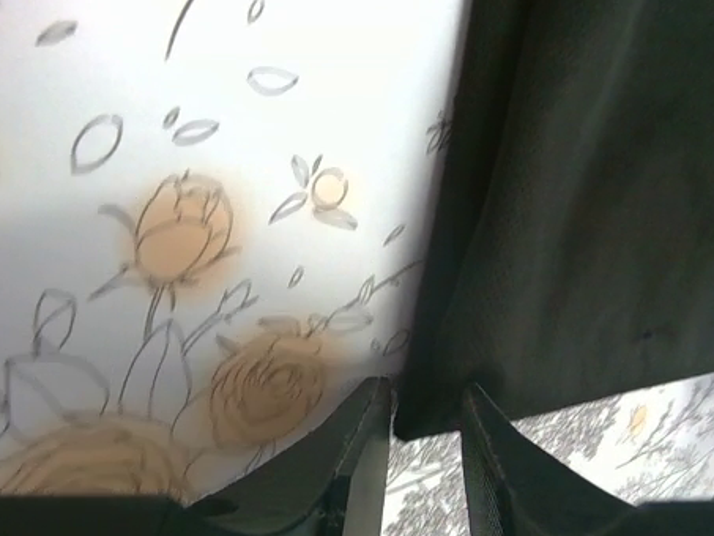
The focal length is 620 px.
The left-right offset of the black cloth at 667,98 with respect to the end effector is 7.0 cm right.
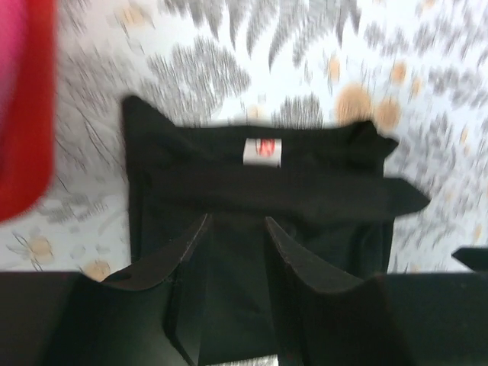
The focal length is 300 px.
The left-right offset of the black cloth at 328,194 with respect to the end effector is 7.1 cm right.
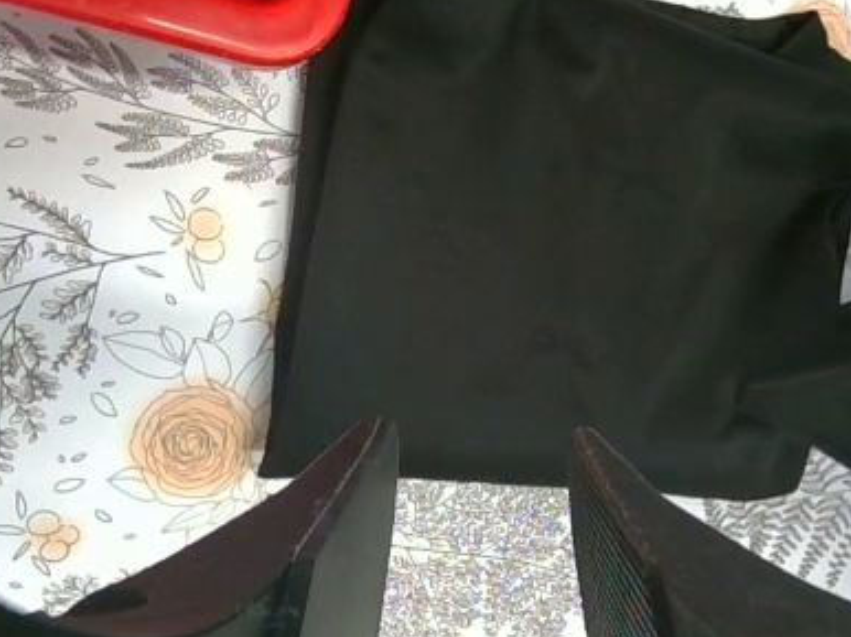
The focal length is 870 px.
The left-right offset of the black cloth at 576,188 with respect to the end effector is 3.5 cm right.
